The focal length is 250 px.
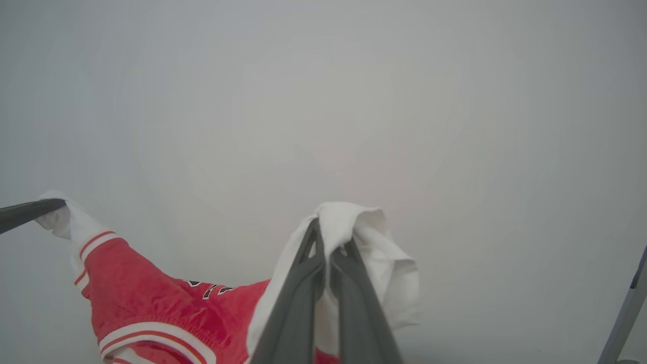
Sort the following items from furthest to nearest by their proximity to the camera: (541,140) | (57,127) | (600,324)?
(57,127) > (600,324) > (541,140)

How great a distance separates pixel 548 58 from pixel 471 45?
4.31 inches

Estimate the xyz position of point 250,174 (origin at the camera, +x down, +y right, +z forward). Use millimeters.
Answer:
(-13, -159, 552)

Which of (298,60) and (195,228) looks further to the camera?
(195,228)

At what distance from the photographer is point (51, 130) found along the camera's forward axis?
57.3 centimetres

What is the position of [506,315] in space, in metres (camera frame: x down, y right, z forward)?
(0.270, 0.366, 0.493)

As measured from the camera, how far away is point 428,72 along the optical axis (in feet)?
1.370

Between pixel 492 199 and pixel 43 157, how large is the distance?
981mm

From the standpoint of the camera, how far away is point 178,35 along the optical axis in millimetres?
488

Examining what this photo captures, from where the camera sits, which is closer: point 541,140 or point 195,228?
point 541,140

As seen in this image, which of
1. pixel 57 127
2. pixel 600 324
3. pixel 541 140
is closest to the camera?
pixel 541 140

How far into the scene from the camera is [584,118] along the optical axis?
1.178 feet

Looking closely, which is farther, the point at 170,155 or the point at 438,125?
the point at 170,155

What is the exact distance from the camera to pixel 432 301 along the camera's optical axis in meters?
0.547

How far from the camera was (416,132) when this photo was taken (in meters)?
0.454

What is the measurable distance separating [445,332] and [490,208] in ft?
1.041

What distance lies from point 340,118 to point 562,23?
1.123 feet

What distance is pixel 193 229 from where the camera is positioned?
0.649 meters

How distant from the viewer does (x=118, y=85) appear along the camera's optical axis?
0.549 metres

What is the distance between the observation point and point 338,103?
0.450 metres

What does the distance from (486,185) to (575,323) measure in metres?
0.320

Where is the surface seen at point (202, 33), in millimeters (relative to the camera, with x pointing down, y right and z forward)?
(-282, -231, 476)

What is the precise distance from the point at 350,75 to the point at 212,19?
281mm
